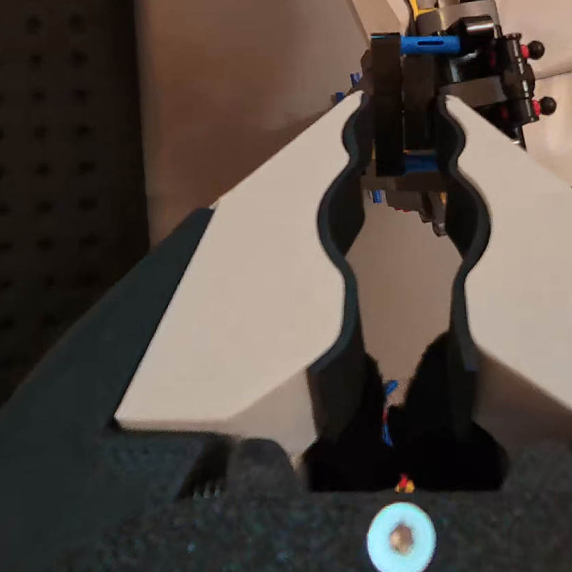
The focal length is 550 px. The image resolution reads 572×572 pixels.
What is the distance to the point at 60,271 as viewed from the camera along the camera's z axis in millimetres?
366

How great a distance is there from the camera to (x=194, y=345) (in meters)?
0.08

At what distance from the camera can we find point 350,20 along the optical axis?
1.121ft

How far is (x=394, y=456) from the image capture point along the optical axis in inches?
15.22
